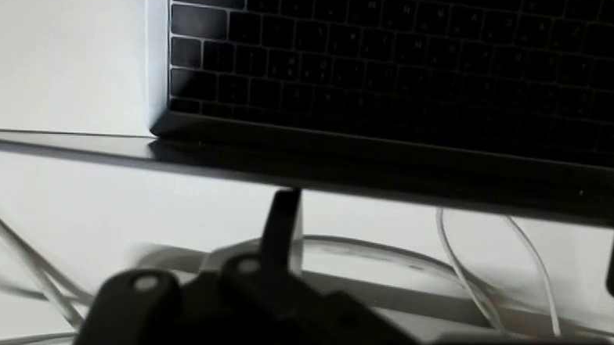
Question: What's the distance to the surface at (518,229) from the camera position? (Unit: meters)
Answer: Somewhere near 0.36 m.

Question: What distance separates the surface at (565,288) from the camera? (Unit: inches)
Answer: 15 in, roughly.

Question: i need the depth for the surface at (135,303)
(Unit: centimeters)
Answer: About 10 cm.

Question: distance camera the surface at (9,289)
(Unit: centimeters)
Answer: 43 cm from the camera.

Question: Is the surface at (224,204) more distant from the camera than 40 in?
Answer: no

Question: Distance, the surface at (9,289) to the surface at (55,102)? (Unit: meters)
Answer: It comes to 0.15 m.

